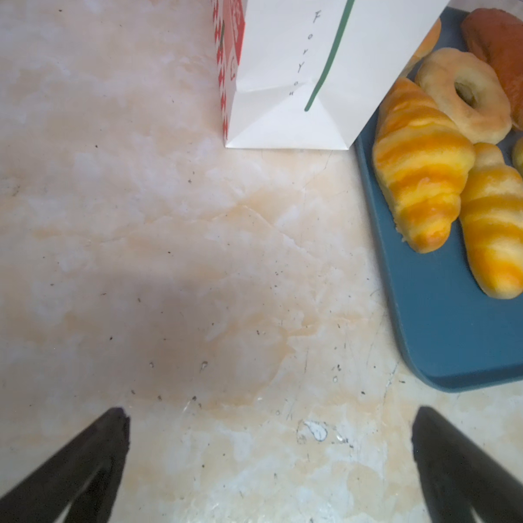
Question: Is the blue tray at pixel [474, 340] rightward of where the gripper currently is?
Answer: Yes.

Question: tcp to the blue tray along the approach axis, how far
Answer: 4.9 inches.

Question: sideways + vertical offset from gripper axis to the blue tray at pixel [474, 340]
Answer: Right by 6.6 inches / down by 3.0 inches.

